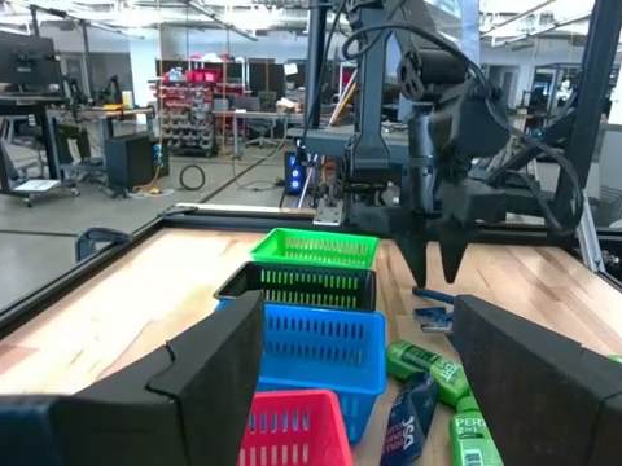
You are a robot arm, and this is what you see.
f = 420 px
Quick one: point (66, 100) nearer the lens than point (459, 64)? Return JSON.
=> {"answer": false}
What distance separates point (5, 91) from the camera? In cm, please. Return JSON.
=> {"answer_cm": 350.8}
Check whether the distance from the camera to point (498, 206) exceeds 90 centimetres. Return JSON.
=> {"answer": false}
